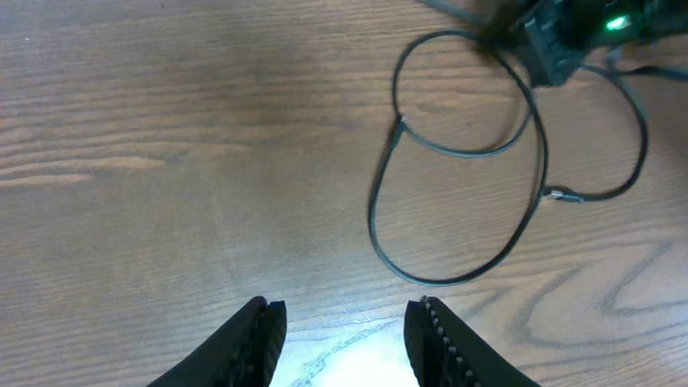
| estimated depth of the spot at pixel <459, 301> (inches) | 13 |
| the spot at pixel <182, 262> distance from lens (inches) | 12 |
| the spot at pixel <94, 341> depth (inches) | 11 |
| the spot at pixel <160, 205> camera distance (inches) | 12 |
